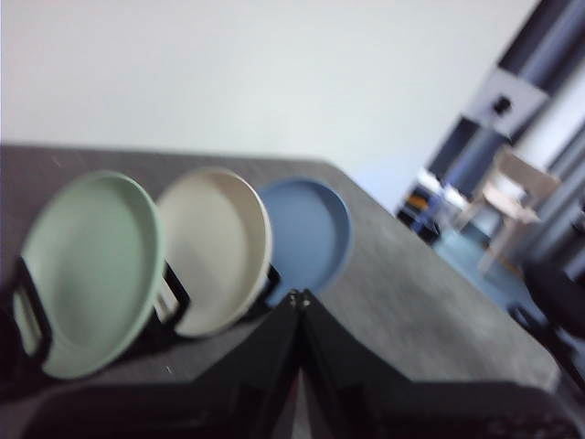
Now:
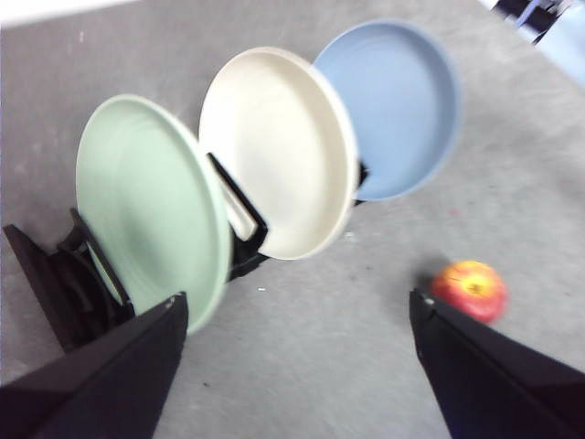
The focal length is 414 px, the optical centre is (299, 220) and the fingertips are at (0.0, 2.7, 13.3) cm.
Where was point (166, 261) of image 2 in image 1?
[88, 319]
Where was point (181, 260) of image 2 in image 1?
[102, 318]
